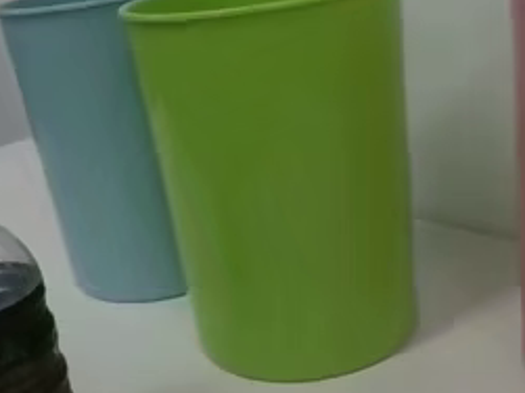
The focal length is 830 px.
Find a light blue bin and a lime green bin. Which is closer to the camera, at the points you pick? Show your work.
Light blue bin: at (76, 70), depth ≈ 55.5 cm
Lime green bin: at (281, 141), depth ≈ 44.2 cm
Comparison: 44.2 < 55.5
Closer to the camera: lime green bin
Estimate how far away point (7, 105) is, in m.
1.194
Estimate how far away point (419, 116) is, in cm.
66.7
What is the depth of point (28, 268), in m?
0.383
